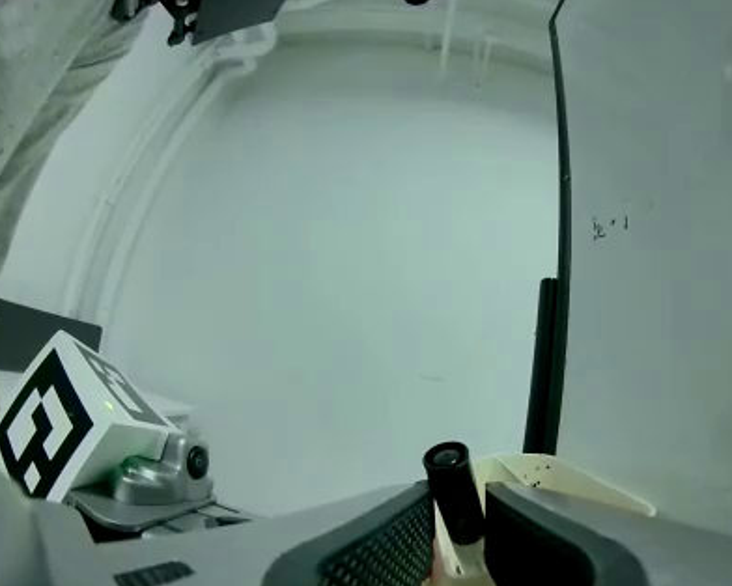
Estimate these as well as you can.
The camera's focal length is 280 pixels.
(1) I need to know which of the spot at [247, 269] and the spot at [385, 338] is farther from the camera. Format: JSON
Solution: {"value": "spot at [247, 269]"}
(2) For this image, determine the depth of the spot at [497, 404]. Report lengths in m. Format: JSON
Solution: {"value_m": 1.08}
(3) how far apart the spot at [366, 454] and the spot at [645, 114]
Report lengths in m. Format: JSON
Solution: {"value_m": 1.33}
